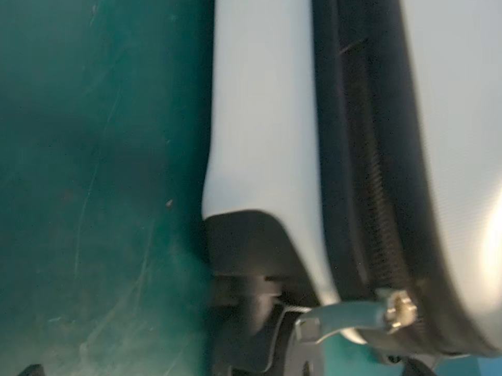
the wheel @ (295, 375) depth (centimeters): 17.5
Vertical TCP aim correction toward the wheel @ (295, 375) (wrist cam): down
gripper lateral delta to the wheel @ (295, 375) (centimeters): 3.6 right
